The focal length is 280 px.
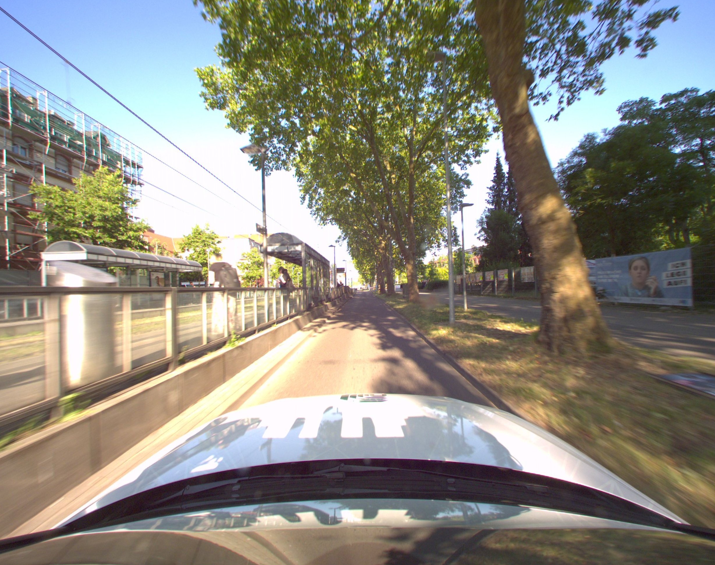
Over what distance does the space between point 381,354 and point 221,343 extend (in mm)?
3258

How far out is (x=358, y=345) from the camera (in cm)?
712

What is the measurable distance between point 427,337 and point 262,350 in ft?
13.8

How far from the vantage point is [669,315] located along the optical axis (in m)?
7.91

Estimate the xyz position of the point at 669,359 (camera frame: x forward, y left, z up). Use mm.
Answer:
(3687, -4116, -1009)

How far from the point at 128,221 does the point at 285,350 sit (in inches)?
1162

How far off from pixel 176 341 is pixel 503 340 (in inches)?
220

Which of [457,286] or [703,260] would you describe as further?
[457,286]

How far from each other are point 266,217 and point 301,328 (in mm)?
3584

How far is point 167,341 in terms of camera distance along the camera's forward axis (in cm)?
331

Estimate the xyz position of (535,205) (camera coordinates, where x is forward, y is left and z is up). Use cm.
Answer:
(471, -298, 126)

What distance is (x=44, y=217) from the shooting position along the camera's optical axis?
71.6ft

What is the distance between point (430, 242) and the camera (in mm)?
31552

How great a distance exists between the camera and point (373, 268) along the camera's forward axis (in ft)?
210

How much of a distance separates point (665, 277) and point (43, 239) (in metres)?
40.5

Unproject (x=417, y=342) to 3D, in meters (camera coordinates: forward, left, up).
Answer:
(7.44, -1.58, -1.56)

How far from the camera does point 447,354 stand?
19.1ft

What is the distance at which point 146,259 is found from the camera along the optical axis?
15006 mm

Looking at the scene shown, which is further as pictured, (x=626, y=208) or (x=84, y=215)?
(x=84, y=215)

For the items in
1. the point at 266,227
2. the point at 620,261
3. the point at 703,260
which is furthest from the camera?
the point at 620,261

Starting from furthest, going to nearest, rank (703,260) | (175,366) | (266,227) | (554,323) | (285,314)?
(703,260)
(285,314)
(266,227)
(554,323)
(175,366)

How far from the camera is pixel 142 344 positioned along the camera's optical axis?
289 cm

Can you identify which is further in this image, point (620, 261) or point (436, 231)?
point (436, 231)
